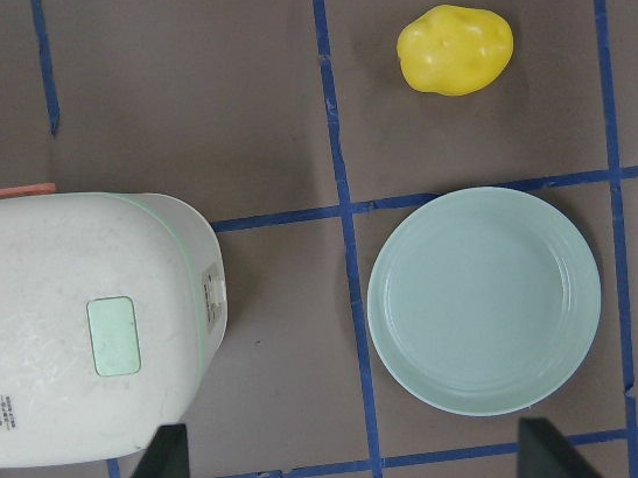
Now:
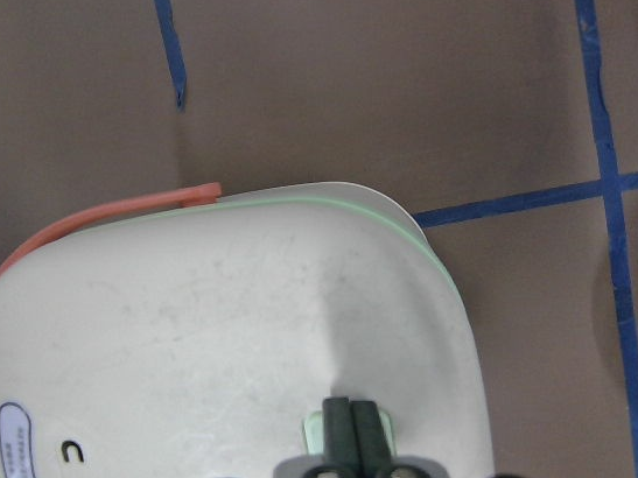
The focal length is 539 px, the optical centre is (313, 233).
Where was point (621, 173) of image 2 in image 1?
[352, 201]
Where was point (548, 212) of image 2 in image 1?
[306, 225]
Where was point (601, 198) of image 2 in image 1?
[339, 218]
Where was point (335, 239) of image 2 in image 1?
[108, 216]
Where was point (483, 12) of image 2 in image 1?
[265, 89]
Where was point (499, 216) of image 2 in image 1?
[274, 226]
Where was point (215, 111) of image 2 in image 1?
[79, 139]
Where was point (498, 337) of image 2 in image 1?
[273, 311]
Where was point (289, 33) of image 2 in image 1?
[135, 90]
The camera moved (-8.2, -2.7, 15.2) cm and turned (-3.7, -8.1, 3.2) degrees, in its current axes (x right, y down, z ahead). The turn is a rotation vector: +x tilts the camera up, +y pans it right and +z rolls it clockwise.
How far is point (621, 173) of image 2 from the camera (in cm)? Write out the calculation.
Match in image 1: (352, 201)
Lens distortion: small
With the camera's turn undone = (352, 201) rotated by (3.7, 8.1, -3.2) degrees = (427, 160)
Shift in x = 427 − 621 = -194 px
Pixels from centre = 427 − 313 = 114 px
Depth = (focal length × move right − pixels from centre × move ahead) / shift = (539 × (-8.2) − 114 × 15.2) / (-194) = (-4419.8 − 1732.8) / (-194) = -6152.6 / (-194) = 31.7 cm
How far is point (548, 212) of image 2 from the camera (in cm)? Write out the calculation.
Match in image 1: (306, 225)
Lens distortion: small
With the camera's turn undone = (306, 225) rotated by (3.7, 8.1, -3.2) degrees = (381, 188)
Shift in x = 381 − 548 = -167 px
Pixels from centre = 381 − 313 = 68 px
Depth = (focal length × move right − pixels from centre × move ahead) / shift = (539 × (-8.2) − 68 × 15.2) / (-167) = (-4419.8 − 1033.6) / (-167) = -5453.4 / (-167) = 32.7 cm
